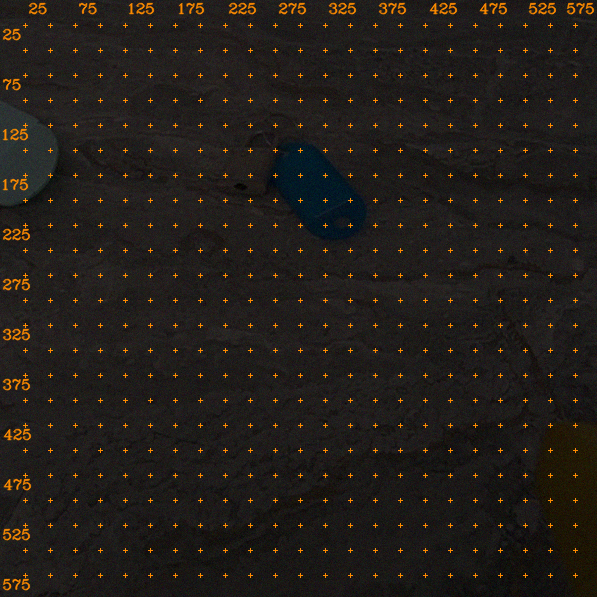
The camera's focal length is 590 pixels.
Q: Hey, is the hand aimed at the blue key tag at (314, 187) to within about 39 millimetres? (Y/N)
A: Y
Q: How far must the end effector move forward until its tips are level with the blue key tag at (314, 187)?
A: 123 millimetres
